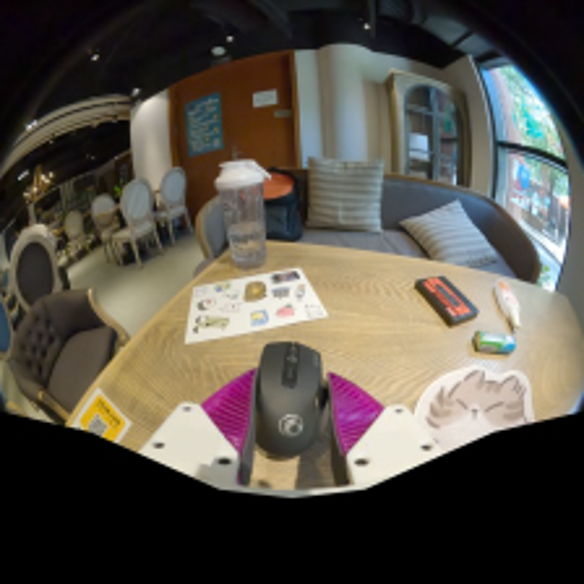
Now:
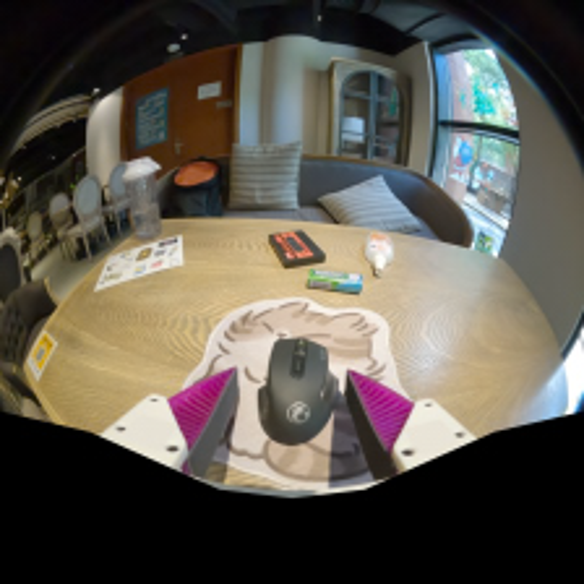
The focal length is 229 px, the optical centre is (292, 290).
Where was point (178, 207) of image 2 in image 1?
hidden
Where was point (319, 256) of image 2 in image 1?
[474, 312]
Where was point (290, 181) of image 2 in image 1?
[373, 201]
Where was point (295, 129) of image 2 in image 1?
[360, 143]
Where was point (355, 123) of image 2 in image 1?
[420, 141]
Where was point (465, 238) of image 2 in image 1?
[534, 272]
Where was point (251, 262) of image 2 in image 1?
[412, 317]
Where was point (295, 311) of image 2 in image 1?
[477, 381]
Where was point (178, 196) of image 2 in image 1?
hidden
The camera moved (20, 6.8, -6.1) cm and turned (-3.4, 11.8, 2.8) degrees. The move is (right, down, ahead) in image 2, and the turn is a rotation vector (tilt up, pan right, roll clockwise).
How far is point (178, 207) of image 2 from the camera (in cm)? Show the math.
Match in image 1: hidden, so can't triangulate
Estimated depth ≈ 110.5 cm
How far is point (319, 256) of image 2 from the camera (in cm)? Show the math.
Match in image 1: (474, 312)
Lens distortion: too large to triangulate
Estimated depth ≈ 41.9 cm
